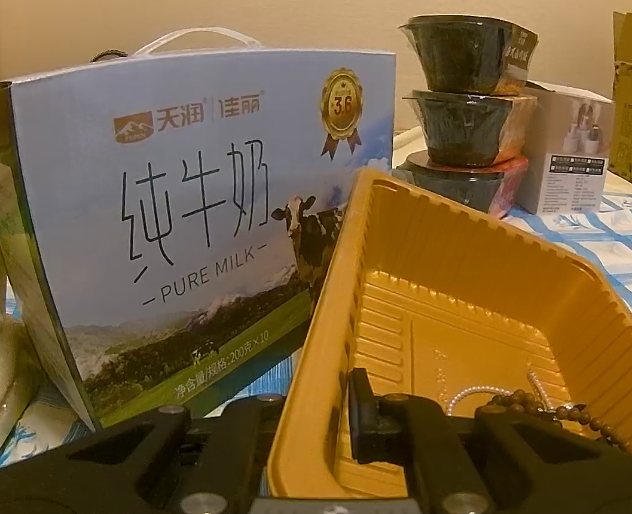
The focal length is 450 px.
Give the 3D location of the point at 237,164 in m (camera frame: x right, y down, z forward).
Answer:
(-0.041, -0.047, 0.223)

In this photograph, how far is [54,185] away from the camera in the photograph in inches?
5.89

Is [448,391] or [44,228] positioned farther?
[448,391]

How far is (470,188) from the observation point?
1.580 feet

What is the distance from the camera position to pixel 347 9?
986 millimetres

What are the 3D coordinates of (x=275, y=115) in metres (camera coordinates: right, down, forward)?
(-0.023, -0.077, 0.234)

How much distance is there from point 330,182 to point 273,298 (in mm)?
85

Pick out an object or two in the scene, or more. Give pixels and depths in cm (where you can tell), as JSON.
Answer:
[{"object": "yellow tray", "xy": [610, 301], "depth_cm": 26.6}, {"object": "milk carton", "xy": [192, 223], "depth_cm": 21.1}, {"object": "pearl chain", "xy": [473, 392]}]

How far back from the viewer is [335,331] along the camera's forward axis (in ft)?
0.49

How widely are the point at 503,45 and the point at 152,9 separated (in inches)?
34.73

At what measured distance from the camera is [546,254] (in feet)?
1.02

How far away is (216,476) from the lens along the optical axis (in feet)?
0.22

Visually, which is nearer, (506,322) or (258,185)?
(258,185)

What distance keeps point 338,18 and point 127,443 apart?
3.669 ft

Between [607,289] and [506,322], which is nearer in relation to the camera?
[607,289]

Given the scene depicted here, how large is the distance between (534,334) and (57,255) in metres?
0.33

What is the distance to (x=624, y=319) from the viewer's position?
9.62 inches

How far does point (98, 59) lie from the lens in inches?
36.20
